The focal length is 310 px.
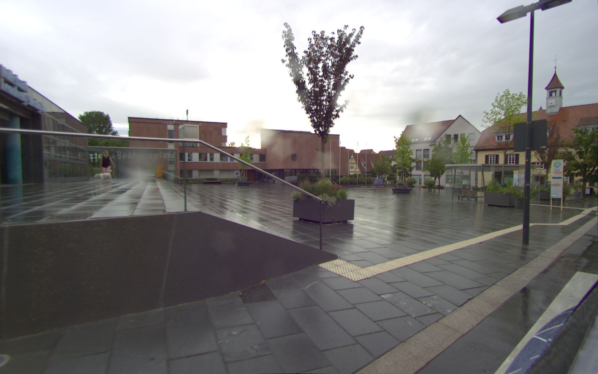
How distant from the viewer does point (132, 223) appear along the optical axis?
139 inches

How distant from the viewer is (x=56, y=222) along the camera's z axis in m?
3.14

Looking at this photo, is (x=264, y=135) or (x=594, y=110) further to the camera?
(x=264, y=135)

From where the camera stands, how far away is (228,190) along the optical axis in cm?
6243

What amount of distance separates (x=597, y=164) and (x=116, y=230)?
47.0 meters

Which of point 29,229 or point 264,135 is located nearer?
point 29,229

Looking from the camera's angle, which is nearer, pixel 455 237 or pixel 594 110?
pixel 455 237

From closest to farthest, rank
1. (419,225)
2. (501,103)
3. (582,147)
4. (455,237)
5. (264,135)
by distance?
(455,237) → (419,225) → (501,103) → (582,147) → (264,135)

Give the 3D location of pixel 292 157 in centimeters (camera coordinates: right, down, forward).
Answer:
(-42, -463, 5767)

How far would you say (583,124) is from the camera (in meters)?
41.3

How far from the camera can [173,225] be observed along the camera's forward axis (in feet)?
12.2

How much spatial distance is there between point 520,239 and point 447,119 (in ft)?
262

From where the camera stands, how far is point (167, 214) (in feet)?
12.4

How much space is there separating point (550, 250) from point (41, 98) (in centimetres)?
1934

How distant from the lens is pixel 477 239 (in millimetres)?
7993

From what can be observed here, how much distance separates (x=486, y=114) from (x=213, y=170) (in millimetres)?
49898

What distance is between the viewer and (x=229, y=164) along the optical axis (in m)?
61.9

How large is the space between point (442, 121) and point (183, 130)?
6389cm

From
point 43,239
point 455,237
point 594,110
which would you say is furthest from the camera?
point 594,110

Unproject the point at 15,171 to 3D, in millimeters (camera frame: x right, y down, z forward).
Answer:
(-11469, -468, 12671)

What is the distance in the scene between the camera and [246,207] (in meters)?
14.5

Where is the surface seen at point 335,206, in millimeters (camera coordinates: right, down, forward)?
(1314, 703, 9923)

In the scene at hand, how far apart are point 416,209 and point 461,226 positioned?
544cm
